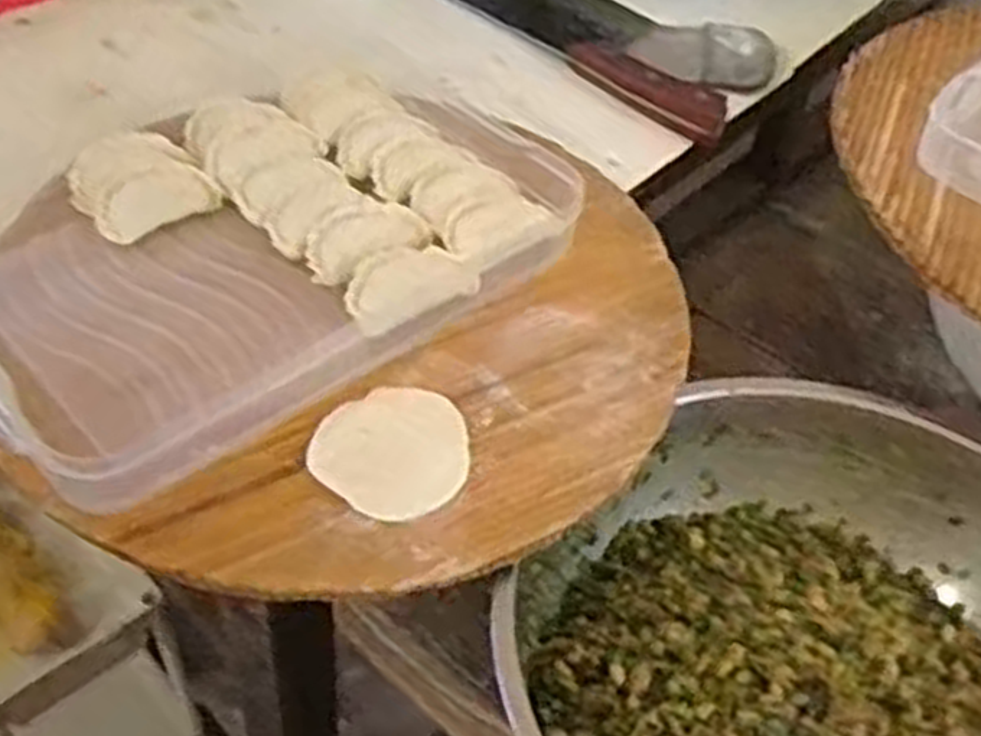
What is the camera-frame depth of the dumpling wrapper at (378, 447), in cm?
52.0
